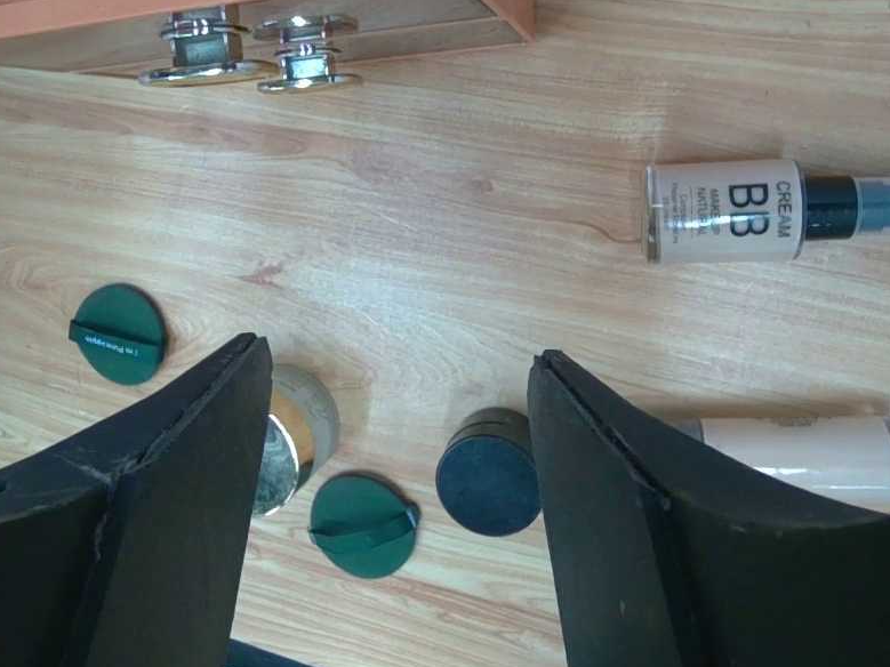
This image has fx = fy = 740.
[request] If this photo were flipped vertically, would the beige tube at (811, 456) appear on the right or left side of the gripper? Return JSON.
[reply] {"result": "right"}
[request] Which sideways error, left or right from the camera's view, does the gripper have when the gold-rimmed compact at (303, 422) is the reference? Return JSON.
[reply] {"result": "right"}
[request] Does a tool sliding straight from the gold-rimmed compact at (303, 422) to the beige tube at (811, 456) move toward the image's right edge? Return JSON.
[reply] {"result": "yes"}
